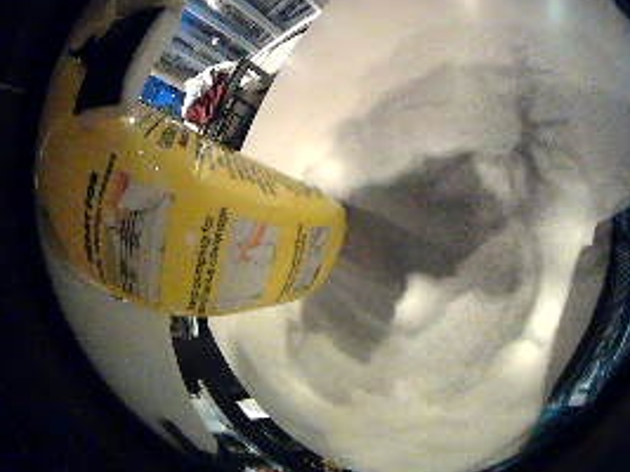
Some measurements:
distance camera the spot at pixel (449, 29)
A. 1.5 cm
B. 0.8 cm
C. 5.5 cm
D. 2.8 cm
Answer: C
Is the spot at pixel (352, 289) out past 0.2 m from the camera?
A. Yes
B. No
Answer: B
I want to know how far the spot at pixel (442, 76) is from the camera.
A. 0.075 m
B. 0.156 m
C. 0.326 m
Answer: A
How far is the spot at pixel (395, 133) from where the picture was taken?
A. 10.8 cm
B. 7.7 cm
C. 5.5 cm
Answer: A
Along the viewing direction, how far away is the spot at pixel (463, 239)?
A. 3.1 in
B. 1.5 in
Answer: A
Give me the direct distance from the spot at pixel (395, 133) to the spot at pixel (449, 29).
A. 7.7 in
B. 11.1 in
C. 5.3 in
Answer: C
